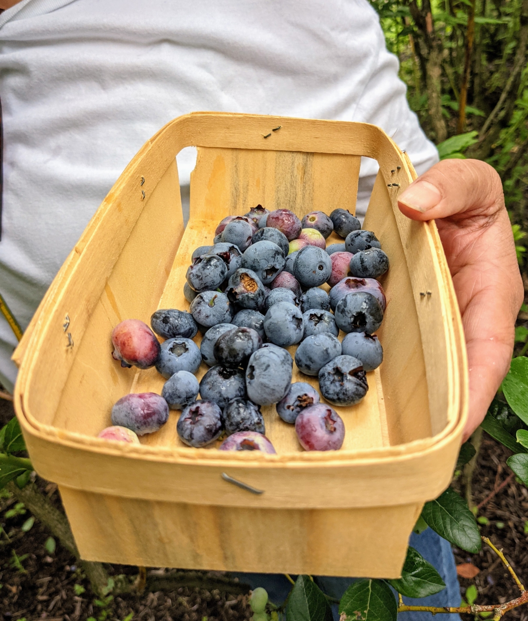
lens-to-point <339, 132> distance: 29 centimeters
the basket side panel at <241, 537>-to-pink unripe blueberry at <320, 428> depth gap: 3 centimeters
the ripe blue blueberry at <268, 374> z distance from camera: 22 centimeters
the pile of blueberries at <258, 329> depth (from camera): 25 centimeters
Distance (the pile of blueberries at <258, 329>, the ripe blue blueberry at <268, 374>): 3 centimeters
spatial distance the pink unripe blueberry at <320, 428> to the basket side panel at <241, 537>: 4 centimeters
